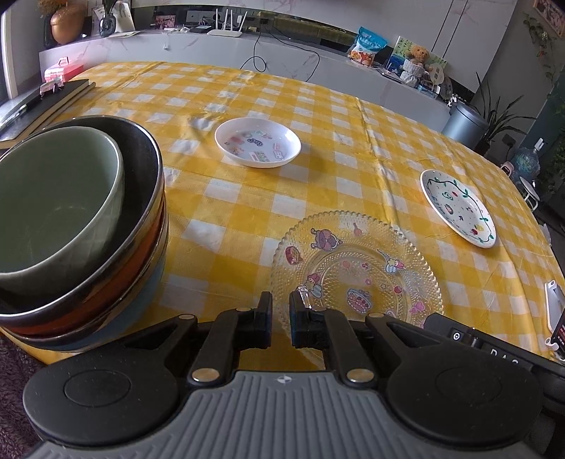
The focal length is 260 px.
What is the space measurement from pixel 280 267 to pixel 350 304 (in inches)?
2.29

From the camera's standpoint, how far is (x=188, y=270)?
7.09 inches

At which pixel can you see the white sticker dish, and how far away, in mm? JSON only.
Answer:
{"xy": [258, 147], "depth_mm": 288}

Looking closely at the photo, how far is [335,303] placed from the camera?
183 mm

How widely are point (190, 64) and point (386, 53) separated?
1.498 meters

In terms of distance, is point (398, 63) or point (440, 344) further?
point (398, 63)

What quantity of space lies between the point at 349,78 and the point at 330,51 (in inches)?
10.01

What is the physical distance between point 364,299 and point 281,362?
0.079 metres

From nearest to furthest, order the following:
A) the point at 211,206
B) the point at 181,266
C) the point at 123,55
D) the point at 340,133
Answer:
the point at 181,266
the point at 211,206
the point at 340,133
the point at 123,55

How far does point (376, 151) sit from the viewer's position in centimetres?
36.0

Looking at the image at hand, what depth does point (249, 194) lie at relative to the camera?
9.52 inches

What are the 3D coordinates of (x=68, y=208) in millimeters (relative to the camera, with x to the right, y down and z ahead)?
(-133, -17, 122)

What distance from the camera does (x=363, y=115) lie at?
443mm

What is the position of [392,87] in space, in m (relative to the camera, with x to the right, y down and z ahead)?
(0.656, -0.890, 1.307)

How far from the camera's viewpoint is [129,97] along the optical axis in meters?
0.326

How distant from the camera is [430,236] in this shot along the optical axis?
0.882ft

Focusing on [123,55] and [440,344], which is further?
[123,55]

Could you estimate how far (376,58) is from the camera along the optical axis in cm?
138.7

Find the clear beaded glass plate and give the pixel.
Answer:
(357, 268)
